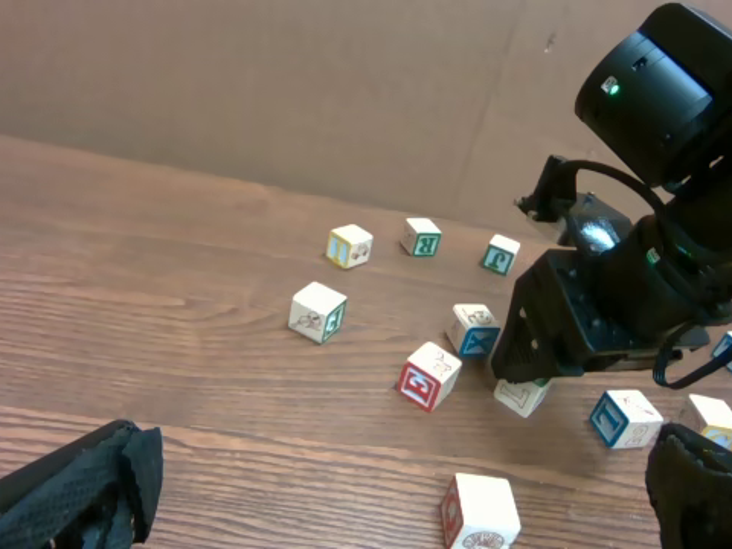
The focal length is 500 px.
quick q: the point at 479,131 under 30cm from the cam?
Nope

Give me the depth of the point at 90,385. Give it in cm.
About 30.0cm

So how far away from us is the point at 706,456 in this picture in cm?
About 7.7cm

Please report the distance between the lens and the point at 343,421. Give it in cm.
About 31.5cm

How far does the camera sit from the point at 339,180 in cm?
About 61.8cm

